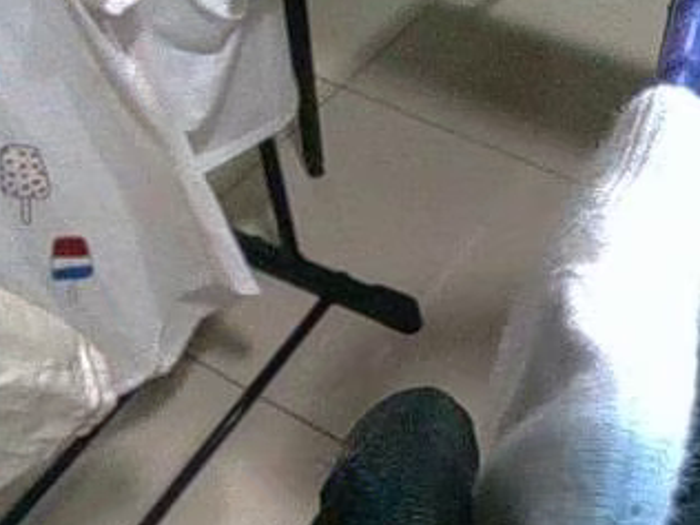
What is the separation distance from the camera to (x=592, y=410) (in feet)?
0.20

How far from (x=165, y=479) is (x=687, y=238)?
3.291 ft

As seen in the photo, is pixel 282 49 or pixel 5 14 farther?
pixel 282 49

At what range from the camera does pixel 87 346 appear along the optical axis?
0.60m

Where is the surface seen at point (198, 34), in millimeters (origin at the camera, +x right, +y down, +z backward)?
(-138, -206, -869)

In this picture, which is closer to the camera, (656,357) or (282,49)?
(656,357)

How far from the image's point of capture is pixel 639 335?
63 millimetres

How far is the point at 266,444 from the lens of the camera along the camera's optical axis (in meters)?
1.04

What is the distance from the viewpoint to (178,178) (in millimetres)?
784

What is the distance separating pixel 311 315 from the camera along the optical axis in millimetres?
1153

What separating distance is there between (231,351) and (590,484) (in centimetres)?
109.2

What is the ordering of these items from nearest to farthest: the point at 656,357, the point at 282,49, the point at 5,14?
the point at 656,357 → the point at 5,14 → the point at 282,49

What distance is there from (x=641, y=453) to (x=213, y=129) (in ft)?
2.94

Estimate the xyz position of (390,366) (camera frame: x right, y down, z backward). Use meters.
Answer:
(0.050, 0.133, -1.107)

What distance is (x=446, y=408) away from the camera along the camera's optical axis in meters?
0.08

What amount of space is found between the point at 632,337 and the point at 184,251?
0.80 metres

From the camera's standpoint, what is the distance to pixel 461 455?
7.6 centimetres

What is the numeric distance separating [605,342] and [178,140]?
28.48 inches

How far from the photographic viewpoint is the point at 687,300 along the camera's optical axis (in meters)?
0.07

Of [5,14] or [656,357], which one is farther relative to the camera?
[5,14]

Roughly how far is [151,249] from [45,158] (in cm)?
13.3

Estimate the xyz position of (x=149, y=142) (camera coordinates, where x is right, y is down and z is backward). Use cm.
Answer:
(-16.0, -9.3, -75.6)

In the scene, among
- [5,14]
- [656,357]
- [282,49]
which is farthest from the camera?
[282,49]
